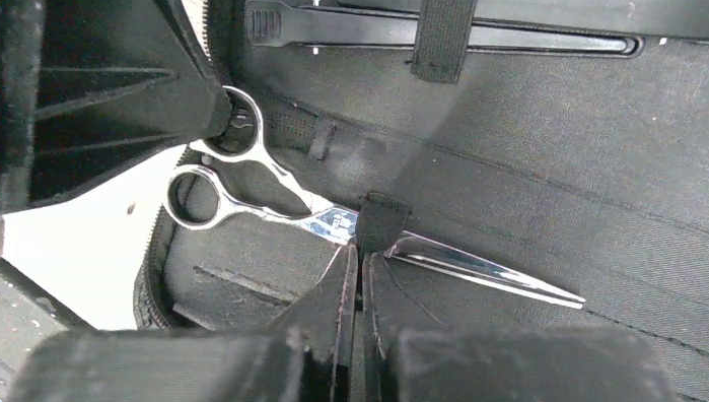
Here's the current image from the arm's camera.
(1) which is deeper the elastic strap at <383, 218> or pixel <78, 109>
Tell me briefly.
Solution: the elastic strap at <383, 218>
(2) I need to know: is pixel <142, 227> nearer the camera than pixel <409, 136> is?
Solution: no
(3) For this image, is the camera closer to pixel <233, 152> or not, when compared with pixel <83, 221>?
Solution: yes
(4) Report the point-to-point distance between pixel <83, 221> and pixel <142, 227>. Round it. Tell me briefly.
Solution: Close to 3cm.
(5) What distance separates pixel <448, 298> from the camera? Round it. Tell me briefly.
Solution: It's roughly 16cm from the lens.
